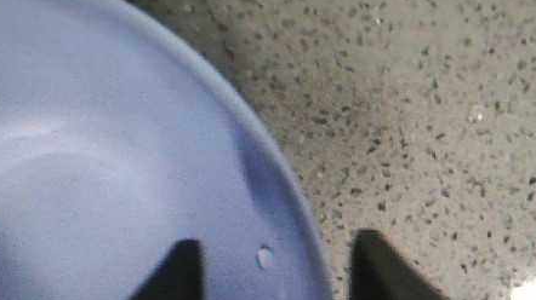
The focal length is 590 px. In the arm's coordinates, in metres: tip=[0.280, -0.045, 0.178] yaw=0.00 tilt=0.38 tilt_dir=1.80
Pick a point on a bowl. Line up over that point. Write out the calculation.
Bowl: pixel (44, 179)
Where the gripper would land: (290, 249)
Gap right in the picture ≈ -0.073 m
Gap up in the picture ≈ 0.017 m
Picture right, in the arm's axes = (cos(yaw), sin(yaw)) = (cos(0.00), sin(0.00)) = (1.000, 0.000)
Picture up, in the arm's axes = (-sin(yaw), cos(yaw)) = (0.000, 1.000)
Move = gap right × picture right + gap up × picture up = -0.073 × (1.000, 0.000) + 0.017 × (0.000, 1.000) = (-0.073, 0.017) m
Goal = tip + move = (0.280, -0.045) + (-0.073, 0.017) = (0.207, -0.028) m
Length of the move = √((-0.073)² + 0.017²) = 0.075 m
Lined up before moving (within 0.02 m)? 0.075 ≥ 0.02, so no
